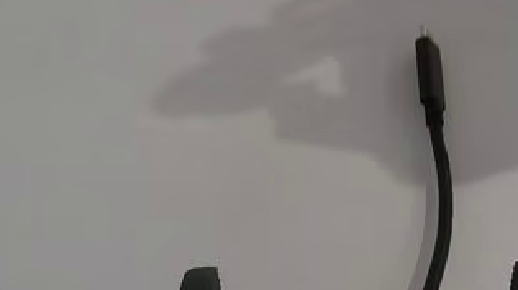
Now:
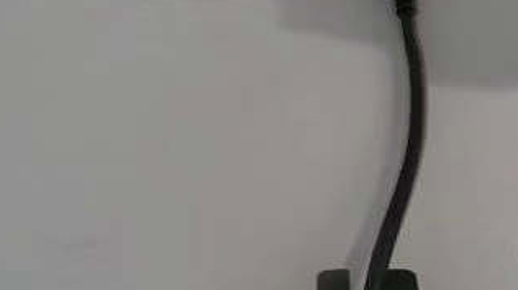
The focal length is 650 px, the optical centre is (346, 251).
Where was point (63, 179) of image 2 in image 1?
[102, 265]
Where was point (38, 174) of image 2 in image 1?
[82, 261]
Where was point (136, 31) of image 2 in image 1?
[161, 143]
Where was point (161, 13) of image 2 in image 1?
[181, 127]
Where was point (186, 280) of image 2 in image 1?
out of view
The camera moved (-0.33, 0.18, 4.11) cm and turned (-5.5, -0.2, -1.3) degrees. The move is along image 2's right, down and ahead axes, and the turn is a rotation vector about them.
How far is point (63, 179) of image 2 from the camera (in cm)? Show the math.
In image 1: (102, 265)
Lens distortion: small
With the camera's turn undone = (102, 265) rotated by (5.5, 0.2, 1.3) degrees = (104, 197)
Disparity in x = 104 - 63 = 41 px
Pixels from centre = 104 - 346 = -242 px
Depth = (focal length * move right - pixels from centre * move ahead) / disparity = (650 * (-0.33) - (-242) * 4.11) / 41 = (-214.5 - (-994.62)) / 41 = 780.12 / 41 = 19.0 cm
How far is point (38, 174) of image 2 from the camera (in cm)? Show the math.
In image 1: (82, 261)
Lens distortion: small
With the camera's turn undone = (82, 261) rotated by (5.5, 0.2, 1.3) degrees = (84, 193)
Disparity in x = 84 - 38 = 46 px
Pixels from centre = 84 - 346 = -262 px
Depth = (focal length * move right - pixels from centre * move ahead) / disparity = (650 * (-0.33) - (-262) * 4.11) / 46 = (-214.5 - (-1076.82)) / 46 = 862.32 / 46 = 18.7 cm
